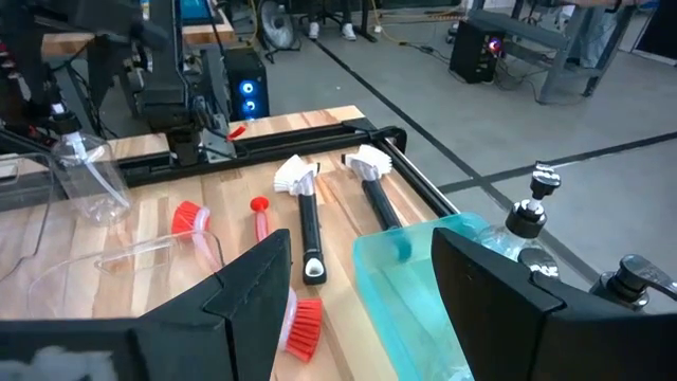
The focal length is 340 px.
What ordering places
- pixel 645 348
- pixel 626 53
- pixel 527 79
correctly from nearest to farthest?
1. pixel 645 348
2. pixel 527 79
3. pixel 626 53

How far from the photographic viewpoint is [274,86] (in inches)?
123.36

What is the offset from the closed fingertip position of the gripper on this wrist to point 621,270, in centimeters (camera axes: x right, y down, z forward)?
(18.9, 4.0, 12.9)

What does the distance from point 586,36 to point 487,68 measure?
0.80 m

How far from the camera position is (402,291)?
17.33 inches

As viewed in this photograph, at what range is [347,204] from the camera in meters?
0.57

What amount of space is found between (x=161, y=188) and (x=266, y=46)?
147.92 inches

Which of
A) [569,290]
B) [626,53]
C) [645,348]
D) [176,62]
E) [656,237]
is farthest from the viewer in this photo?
[626,53]

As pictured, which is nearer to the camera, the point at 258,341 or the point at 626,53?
the point at 258,341

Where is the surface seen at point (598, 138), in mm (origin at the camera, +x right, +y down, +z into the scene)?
(1907, -361, 2481)

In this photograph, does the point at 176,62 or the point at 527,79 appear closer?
the point at 176,62

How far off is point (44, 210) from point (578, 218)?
2149 millimetres

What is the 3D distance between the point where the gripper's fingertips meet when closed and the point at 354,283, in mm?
356

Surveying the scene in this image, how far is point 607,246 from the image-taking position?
1645 mm

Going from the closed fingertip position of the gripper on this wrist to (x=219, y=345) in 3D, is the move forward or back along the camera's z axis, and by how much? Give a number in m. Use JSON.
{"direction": "back", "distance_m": 0.054}

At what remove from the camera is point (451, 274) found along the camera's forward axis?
0.302 feet

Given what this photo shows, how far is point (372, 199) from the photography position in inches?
21.71

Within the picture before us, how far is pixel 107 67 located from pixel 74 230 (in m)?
0.26

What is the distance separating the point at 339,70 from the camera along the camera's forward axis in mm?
3486

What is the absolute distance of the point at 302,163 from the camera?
601mm

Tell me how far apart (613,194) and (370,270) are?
2.17 m

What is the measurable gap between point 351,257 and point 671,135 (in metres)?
3.24

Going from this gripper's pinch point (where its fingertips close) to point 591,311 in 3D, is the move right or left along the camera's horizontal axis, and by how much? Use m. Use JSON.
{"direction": "right", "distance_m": 0.033}

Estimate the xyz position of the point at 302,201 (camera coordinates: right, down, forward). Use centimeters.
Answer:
(-5.4, 2.2, 53.4)

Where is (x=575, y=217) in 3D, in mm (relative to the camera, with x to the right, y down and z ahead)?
(1268, 158, 1806)

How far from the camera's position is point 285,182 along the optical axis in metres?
0.57

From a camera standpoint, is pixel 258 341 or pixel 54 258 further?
pixel 54 258
